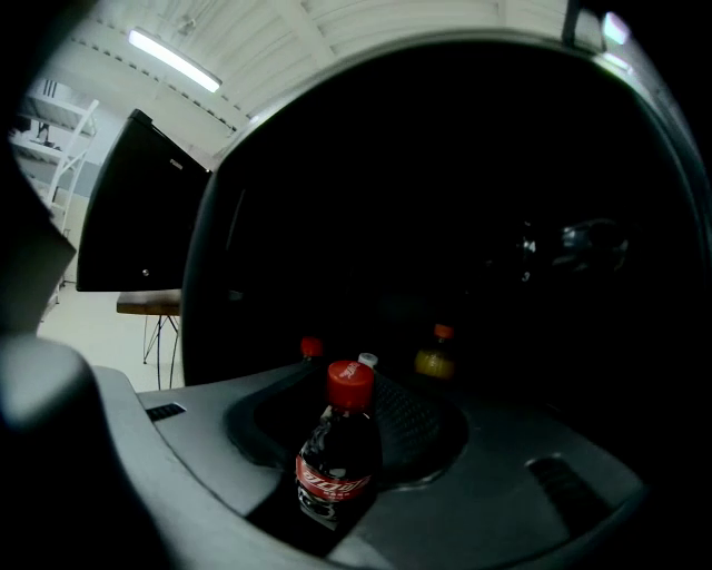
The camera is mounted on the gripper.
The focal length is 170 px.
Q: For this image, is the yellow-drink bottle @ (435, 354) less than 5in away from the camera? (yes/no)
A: No.
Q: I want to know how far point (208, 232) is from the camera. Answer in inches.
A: The camera is 5.9in from point (208, 232).
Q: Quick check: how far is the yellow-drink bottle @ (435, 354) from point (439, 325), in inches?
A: About 1.7in, straight-line.
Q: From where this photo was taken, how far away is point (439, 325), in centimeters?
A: Somewhere near 23.3cm.
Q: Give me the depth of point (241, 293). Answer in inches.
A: 7.5in.
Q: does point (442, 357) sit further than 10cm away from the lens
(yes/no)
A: Yes.
